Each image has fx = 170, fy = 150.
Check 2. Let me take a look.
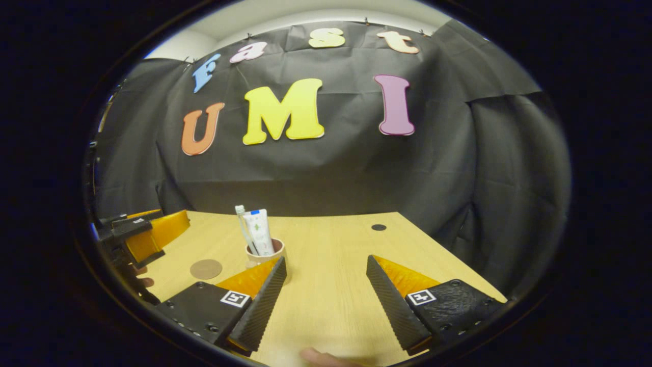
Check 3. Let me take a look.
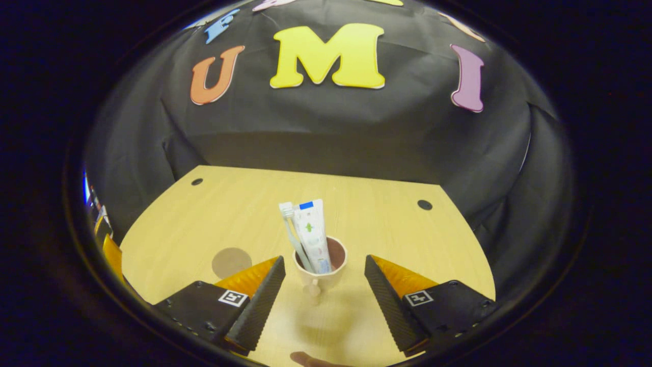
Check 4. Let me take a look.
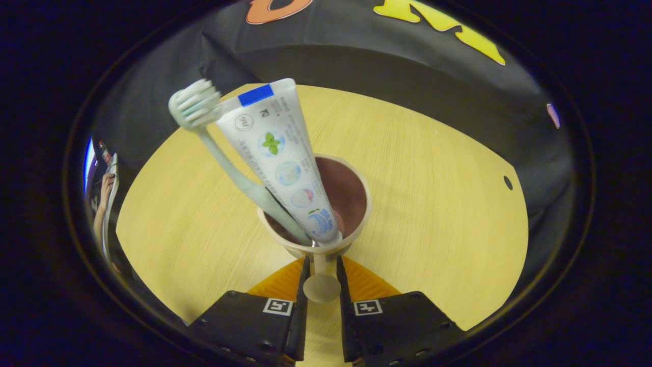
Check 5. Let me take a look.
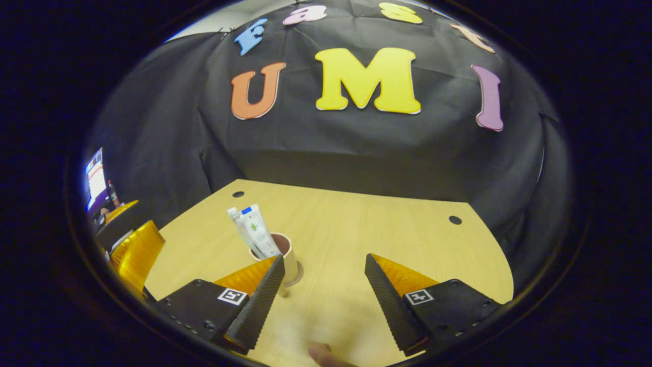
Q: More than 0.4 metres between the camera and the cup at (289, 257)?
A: no
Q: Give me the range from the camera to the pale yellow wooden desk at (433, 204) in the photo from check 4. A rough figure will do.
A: 0.23 metres
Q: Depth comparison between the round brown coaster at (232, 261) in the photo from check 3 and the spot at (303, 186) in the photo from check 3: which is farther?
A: the spot at (303, 186) in the photo from check 3
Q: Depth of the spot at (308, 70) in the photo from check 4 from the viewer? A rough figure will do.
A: 0.34 metres
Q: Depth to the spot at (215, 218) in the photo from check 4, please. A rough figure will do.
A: 0.21 metres
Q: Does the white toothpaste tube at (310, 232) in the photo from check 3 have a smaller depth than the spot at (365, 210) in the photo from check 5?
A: yes
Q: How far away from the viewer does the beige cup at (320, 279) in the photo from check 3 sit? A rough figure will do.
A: 0.19 metres
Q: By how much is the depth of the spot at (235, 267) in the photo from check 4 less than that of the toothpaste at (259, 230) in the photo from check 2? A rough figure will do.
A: 0.11 metres
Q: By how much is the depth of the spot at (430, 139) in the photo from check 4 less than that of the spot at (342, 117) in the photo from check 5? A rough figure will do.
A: 0.15 metres
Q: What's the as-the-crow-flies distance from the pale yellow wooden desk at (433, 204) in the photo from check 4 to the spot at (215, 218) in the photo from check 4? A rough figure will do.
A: 0.36 metres
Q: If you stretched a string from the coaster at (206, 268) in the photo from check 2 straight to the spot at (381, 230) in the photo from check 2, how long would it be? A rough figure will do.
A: 0.56 metres
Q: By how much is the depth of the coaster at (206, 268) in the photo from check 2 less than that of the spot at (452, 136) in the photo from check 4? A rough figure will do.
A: 0.06 metres
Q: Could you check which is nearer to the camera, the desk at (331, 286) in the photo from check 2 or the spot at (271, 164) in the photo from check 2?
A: the desk at (331, 286) in the photo from check 2
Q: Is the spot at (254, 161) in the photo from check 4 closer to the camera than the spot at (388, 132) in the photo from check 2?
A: yes
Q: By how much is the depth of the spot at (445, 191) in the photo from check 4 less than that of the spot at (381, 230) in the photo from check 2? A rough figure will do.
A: 0.27 metres
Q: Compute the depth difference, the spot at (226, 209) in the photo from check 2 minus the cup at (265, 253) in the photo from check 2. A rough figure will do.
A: 0.37 metres
